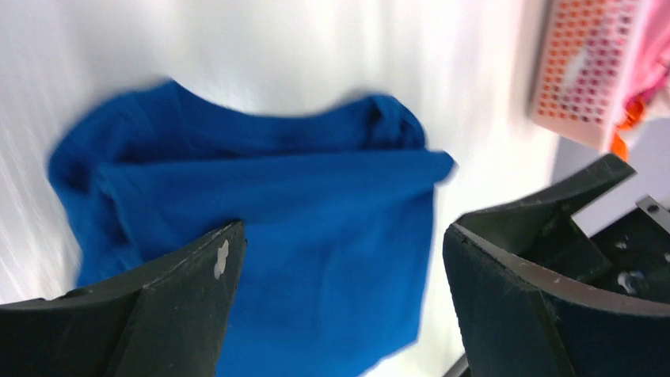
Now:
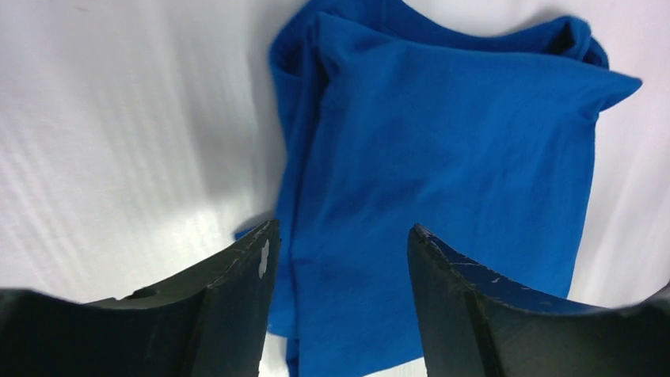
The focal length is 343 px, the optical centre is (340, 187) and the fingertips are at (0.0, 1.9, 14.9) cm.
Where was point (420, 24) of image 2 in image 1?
[225, 116]
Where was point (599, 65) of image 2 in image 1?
[417, 142]
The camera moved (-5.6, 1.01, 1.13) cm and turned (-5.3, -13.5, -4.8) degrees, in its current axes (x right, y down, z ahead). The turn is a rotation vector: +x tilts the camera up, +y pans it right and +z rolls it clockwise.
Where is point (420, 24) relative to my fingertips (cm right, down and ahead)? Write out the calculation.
In image 1: (225, 116)
Lens distortion: small
Without the rotation = (225, 116) rotated by (5.3, 13.5, 4.8) degrees = (315, 80)
Disparity in x = 315 - 420 = -105 px
Pixels from centre = 315 - 340 = -25 px
Depth = (focal length × move right - pixels from centre × move ahead) / disparity = (343 × (-5.6) - (-25) × 1.13) / (-105) = (-1920.8 - (-28.25)) / (-105) = -1892.55 / (-105) = 18.0 cm
Right of the camera = (x - centre x) × depth / focal length = (420 - 340) × 18.0 / 343 = 4.2 cm
Down from the camera = (y - centre y) × depth / focal length = (24 - 187) × 18.0 / 343 = -8.6 cm
From the fingertips = (right, down, depth) - fingertips = (4.2, -8.6, 18.0) - (0.0, 1.9, 14.9) = (4.2, -10.5, 3.1) cm
If I closed now, would that point be between the fingertips? no
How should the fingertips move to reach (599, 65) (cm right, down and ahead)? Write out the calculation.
In image 1: (417, 142)
Lens distortion: small
Without the rotation = (417, 142) rotated by (5.3, 13.5, 4.8) degrees = (516, 115)
Disparity in x = 516 - 599 = -83 px
Pixels from centre = 516 - 340 = 176 px
Depth = (focal length × move right - pixels from centre × move ahead) / disparity = (343 × (-5.6) - 176 × 1.13) / (-83) = (-1920.8 - 198.88) / (-83) = -2119.68 / (-83) = 25.5 cm
Right of the camera ≈ 19.5 cm
Down from the camera ≈ -9.2 cm
From the fingertips = (right, down, depth) - fingertips = (19.5, -9.2, 25.5) - (0.0, 1.9, 14.9) = (19.5, -11.1, 10.6) cm
If I closed now, would that point be between the fingertips? no
